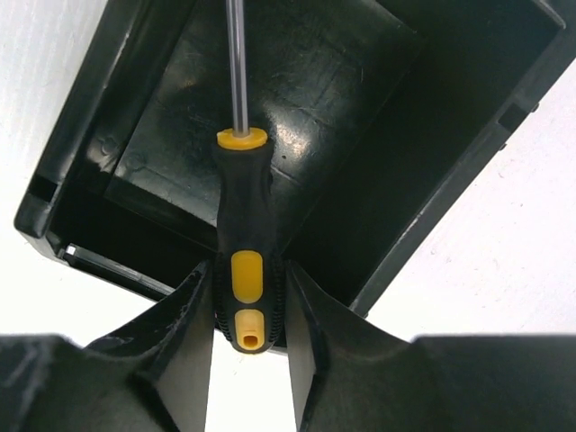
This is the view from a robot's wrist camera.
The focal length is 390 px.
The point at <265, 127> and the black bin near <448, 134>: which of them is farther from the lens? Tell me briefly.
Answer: The point at <265, 127> is farther.
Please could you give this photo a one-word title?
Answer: Screwdriver
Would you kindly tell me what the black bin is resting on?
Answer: The black bin is resting on a white surface.
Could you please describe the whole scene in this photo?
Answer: A gripper with two dark fingers is at the bottom of the view, with a black and yellow-handled screwdriver between them. Behind the screwdriver is an open black bin, set at an angle on a plain white surface.
